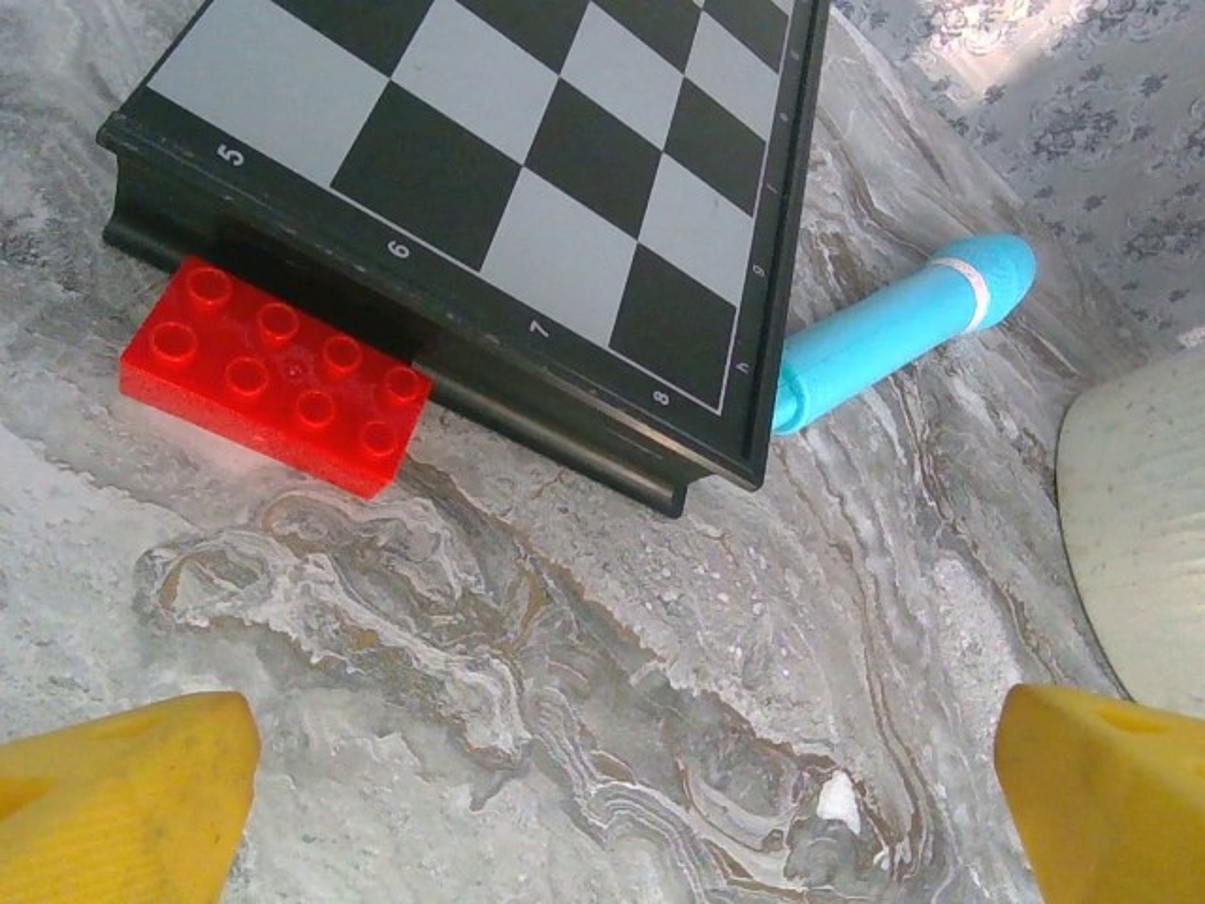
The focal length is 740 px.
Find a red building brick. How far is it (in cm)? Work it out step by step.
Location: (273, 377)
Opposite edges: (243, 445), (308, 315)
Size in the image = sqrt((308 - 243)^2 + (445 - 315)^2) = 145 px
True size ≈ 3.5 cm
Distance from the camera = focal length * true size / size in the image = 740 * 3.5 / 145 = 17.9 cm
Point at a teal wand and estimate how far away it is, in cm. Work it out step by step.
Location: (904, 330)
Opposite edges: (876, 292), (913, 360)
Size in the image = sqrt((913 - 876)^2 + (360 - 292)^2) = 77 px
True size ≈ 3.3 cm
Distance from the camera = focal length * true size / size in the image = 740 * 3.3 / 77 = 31.7 cm
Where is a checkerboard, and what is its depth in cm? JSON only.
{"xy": [511, 170], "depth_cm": 20.1}
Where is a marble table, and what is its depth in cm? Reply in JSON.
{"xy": [567, 699], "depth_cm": 21.0}
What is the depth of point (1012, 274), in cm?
34.3
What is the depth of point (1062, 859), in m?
0.079
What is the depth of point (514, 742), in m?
0.198
